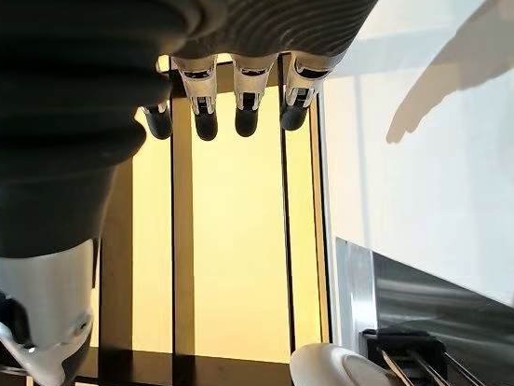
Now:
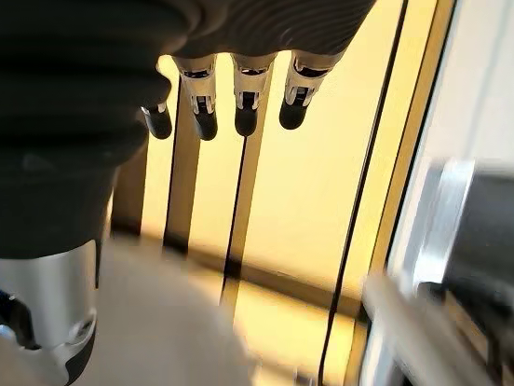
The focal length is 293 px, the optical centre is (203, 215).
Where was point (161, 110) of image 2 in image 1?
on the gripper
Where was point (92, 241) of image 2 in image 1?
on the gripper
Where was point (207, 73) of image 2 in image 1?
on the gripper
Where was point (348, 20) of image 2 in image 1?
on the gripper
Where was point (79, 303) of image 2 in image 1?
on the gripper
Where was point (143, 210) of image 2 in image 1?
hidden
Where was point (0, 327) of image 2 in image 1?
on the gripper
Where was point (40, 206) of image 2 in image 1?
on the gripper
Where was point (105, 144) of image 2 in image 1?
on the gripper
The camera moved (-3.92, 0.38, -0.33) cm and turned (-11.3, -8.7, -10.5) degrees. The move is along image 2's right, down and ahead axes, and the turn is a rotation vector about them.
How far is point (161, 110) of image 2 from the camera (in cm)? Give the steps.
In image 1: it moves with the camera, so can't triangulate
Depth by eye ≈ 14.7 cm
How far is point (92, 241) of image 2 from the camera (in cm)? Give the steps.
In image 1: it moves with the camera, so can't triangulate
Depth by eye ≈ 6.7 cm
